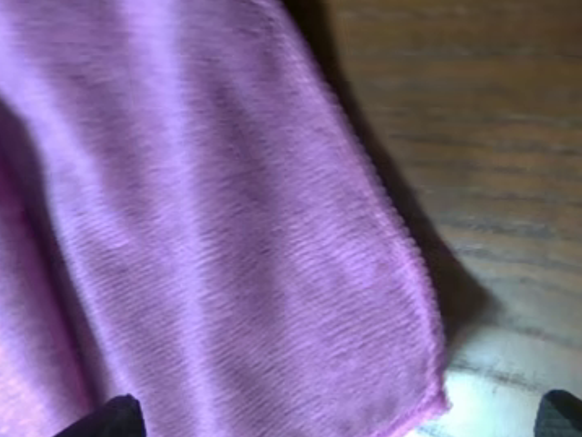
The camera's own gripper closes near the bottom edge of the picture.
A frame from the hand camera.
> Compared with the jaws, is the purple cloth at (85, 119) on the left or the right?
Should be left.
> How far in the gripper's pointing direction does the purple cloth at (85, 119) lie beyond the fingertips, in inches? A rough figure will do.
Approximately 3 inches.
